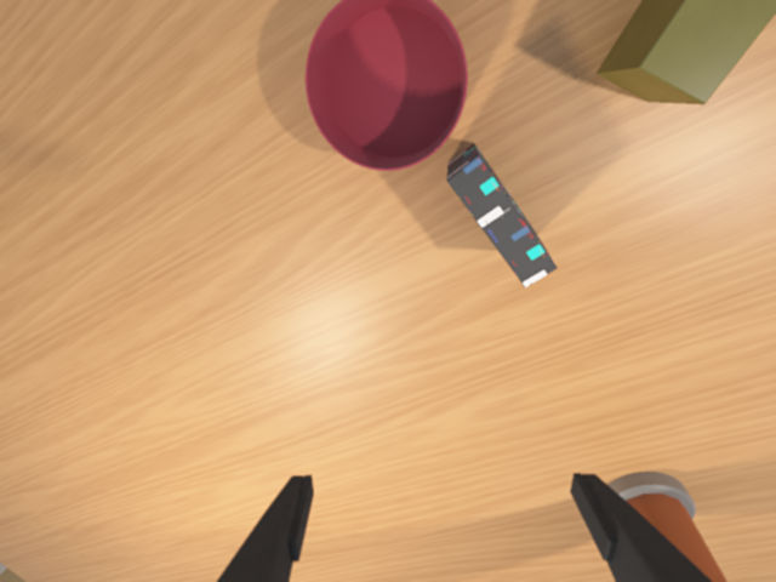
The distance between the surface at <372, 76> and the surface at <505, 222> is 6.1 inches.
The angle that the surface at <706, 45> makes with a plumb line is 90 degrees.
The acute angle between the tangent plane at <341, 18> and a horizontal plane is 88 degrees.
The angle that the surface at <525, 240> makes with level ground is 0 degrees.
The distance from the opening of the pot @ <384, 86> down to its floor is 1.9 inches.
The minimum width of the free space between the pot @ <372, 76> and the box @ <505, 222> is 0.7 inches.
